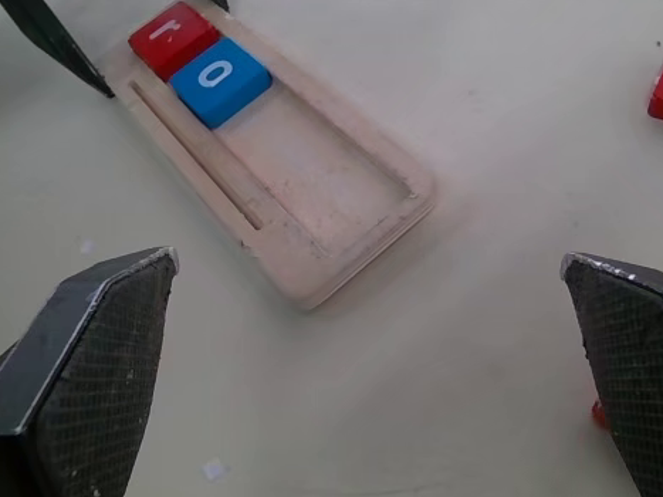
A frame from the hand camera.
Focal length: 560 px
Please report the distance between the lens and the spot at pixel (x=369, y=457). [centimeters]
14.3
Which is farther out, the spot at pixel (x=271, y=381) or the spot at pixel (x=223, y=85)?
spot at pixel (x=223, y=85)
Has the spot at pixel (x=294, y=340) got more than 10 centimeters of space between it and the camera? Write 1 for yes and 0 for no.
1
Compute the depth difference, the spot at pixel (x=250, y=175) minus the spot at pixel (x=305, y=453). [centimeters]
5.0
how far is the spot at pixel (x=250, y=175) from the spot at pixel (x=223, y=85) in real life
[centimeters]
4.5
From this vantage point, how far off is the spot at pixel (x=423, y=95)? [centimeters]
20.2
